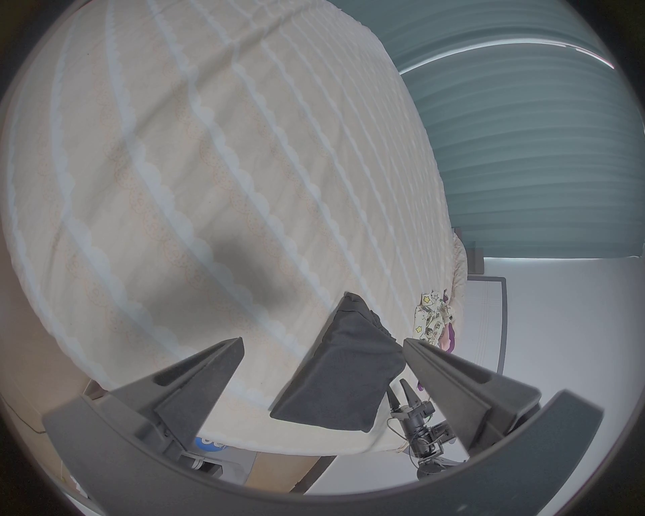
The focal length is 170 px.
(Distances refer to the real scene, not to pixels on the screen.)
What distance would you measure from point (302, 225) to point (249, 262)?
78 millimetres

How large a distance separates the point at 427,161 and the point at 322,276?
34.42 inches

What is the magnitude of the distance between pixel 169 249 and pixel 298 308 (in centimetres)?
14.8

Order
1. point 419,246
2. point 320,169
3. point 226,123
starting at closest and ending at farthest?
point 226,123
point 320,169
point 419,246

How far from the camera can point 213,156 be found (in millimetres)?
132

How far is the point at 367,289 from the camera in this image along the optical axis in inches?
12.03

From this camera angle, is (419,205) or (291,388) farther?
(419,205)

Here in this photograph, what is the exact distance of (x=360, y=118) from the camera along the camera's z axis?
1.002ft

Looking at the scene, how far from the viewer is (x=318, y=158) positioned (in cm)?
22.4

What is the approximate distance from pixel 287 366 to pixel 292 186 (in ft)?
0.713

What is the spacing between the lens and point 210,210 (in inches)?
5.31

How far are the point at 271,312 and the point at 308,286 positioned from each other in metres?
0.057

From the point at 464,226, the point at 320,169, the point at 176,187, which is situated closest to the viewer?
the point at 176,187

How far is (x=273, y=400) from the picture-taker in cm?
17.1

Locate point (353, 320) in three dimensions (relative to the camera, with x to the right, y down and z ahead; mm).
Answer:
(43, 88, 234)

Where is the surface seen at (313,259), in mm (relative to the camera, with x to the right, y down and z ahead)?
(-11, 2, 220)

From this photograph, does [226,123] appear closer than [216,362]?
No

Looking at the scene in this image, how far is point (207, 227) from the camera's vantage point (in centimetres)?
13.4

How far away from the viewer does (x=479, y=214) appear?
119.1 cm

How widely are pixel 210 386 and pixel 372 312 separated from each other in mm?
288

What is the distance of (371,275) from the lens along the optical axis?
0.314 m

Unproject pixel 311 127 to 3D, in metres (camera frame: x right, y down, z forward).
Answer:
(-0.016, -0.187, 0.214)

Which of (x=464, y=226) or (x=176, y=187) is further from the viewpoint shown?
(x=464, y=226)
